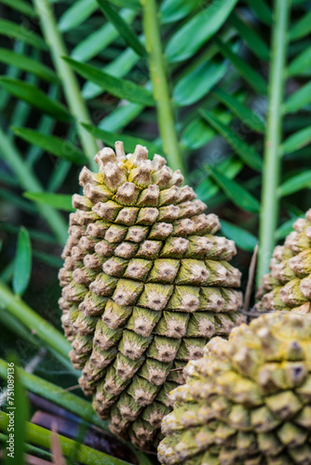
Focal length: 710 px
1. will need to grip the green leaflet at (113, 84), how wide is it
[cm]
About 2.3 cm, judging by the image.
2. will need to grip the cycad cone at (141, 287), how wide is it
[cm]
About 18.7 cm, judging by the image.
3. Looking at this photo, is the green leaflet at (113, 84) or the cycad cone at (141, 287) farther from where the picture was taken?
The green leaflet sits farther back.
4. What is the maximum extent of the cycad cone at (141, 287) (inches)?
I'd guess 12.5 in.
